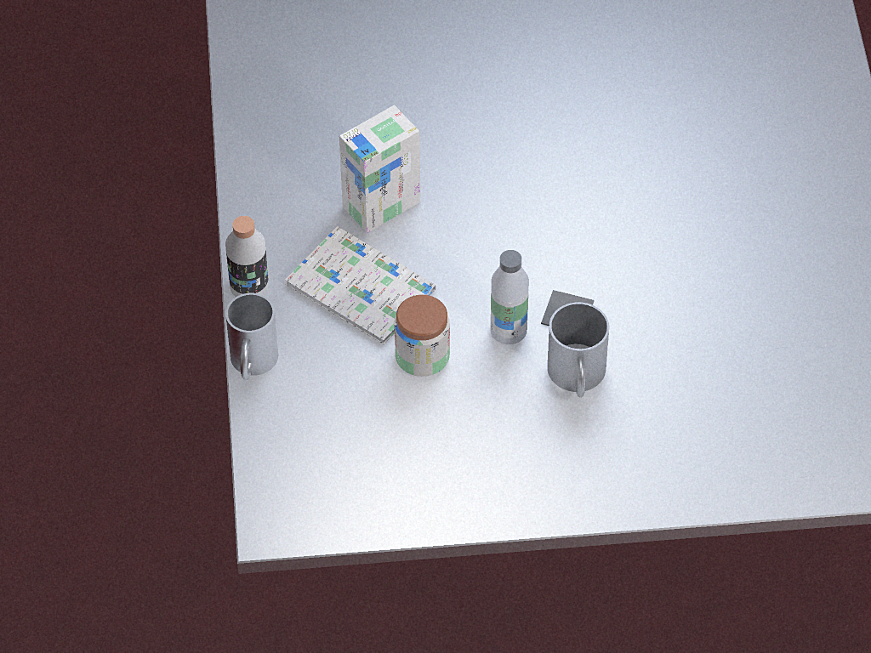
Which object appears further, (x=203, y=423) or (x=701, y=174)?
(x=203, y=423)

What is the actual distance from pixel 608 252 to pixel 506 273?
0.255m

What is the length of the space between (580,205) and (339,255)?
359 mm

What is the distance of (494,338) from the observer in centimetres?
386.6

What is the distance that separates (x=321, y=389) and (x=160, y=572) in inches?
40.22

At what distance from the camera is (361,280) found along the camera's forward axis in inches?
154.09

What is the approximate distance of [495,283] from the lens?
12.377 ft

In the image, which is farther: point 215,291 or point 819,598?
point 215,291

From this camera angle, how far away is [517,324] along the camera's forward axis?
382.6 centimetres

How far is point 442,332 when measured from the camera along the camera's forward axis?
3.771 m

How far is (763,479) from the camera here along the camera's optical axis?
372.8cm

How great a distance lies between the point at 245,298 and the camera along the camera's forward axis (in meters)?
3.792

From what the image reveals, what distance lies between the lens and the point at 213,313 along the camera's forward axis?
5055 millimetres

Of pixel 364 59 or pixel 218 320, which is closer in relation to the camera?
pixel 364 59

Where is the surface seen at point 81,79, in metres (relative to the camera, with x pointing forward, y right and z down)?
(5.389, -0.687, -0.479)

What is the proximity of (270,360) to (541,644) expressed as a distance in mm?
1036

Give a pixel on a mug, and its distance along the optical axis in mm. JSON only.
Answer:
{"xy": [252, 334], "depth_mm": 3754}

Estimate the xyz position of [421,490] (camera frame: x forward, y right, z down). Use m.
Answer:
(3.719, -0.019, 0.219)
